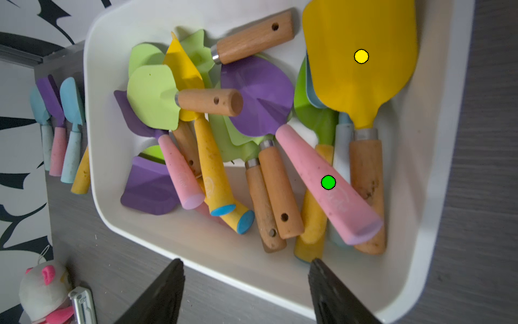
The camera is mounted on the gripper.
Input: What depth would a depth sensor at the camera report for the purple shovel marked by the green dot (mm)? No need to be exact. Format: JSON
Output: {"answer_mm": 125}
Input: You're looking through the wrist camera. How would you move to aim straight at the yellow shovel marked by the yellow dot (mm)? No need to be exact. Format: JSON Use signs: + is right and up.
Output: {"right_mm": 77, "up_mm": 94}
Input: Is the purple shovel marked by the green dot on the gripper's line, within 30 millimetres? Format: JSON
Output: {"answer": false}
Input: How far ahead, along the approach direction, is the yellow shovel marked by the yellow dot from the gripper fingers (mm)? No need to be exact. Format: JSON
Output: {"answer_mm": 82}
